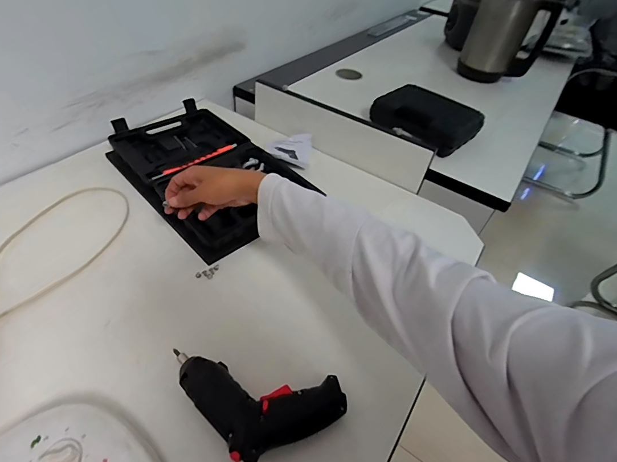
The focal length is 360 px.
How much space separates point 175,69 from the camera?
78.8cm

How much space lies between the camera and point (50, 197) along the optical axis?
0.600 meters

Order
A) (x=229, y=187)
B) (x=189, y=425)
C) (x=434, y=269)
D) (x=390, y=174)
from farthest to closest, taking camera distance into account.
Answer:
(x=390, y=174), (x=229, y=187), (x=189, y=425), (x=434, y=269)

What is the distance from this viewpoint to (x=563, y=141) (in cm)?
233.0

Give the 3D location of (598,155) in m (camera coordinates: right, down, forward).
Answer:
(1.822, -0.476, 2.330)

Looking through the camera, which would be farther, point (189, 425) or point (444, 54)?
point (444, 54)

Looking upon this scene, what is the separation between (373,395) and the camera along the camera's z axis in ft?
1.301

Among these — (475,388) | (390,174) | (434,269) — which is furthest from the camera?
(390,174)

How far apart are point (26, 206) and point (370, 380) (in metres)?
0.609

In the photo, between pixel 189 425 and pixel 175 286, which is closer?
pixel 189 425

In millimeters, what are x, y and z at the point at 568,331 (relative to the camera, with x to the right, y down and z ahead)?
(162, 63, 230)

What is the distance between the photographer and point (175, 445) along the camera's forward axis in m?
0.344

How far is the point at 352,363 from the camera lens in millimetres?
423

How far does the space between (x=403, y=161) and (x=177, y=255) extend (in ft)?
1.424

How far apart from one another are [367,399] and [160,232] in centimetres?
37.0

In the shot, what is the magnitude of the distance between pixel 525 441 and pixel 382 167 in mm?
513

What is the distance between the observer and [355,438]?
14.77 inches

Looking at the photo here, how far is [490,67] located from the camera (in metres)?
1.175

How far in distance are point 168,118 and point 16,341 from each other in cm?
46.9

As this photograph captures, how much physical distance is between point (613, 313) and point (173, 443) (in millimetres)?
1795

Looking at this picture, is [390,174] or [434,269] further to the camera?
[390,174]

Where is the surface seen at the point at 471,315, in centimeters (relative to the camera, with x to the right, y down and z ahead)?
(12.4, 6.5, 27.8)

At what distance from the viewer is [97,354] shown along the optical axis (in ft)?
1.362
